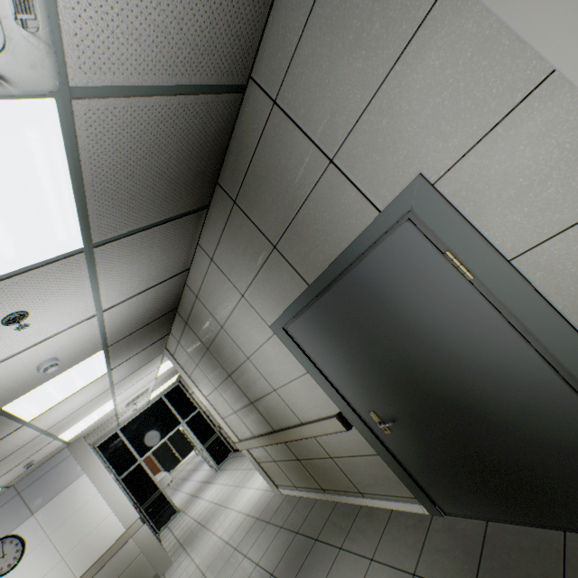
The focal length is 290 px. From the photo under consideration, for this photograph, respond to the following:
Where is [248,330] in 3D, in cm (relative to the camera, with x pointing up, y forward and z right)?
(-44, 312, -43)

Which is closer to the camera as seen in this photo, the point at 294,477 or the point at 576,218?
the point at 576,218

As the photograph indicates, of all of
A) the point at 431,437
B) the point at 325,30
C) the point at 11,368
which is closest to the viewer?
the point at 325,30

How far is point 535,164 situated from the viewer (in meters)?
1.11

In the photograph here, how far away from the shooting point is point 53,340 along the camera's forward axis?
2.45 m

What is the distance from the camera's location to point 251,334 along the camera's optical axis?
312 cm

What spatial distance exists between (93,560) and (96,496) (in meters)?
1.06

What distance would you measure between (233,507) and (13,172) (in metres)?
7.10

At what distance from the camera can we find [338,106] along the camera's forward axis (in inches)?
57.7

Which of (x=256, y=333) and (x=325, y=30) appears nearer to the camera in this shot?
(x=325, y=30)

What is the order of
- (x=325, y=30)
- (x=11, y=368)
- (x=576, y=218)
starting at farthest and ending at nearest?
(x=11, y=368), (x=325, y=30), (x=576, y=218)

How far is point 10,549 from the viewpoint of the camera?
17.1ft

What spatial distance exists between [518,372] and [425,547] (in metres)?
1.86

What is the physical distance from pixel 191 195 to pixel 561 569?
10.8 feet

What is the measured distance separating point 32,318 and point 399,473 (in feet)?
10.4

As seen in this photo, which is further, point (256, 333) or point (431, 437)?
point (256, 333)

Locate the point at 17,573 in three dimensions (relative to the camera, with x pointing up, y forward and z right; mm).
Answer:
(-5071, 5160, -4846)

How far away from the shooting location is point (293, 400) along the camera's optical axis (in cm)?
321

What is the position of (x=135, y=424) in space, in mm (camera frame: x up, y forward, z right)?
(-4541, 9656, -5145)

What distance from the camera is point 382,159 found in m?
1.45

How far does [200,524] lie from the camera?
22.2 ft

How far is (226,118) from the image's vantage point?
1811mm

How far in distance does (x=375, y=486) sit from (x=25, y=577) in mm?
6782
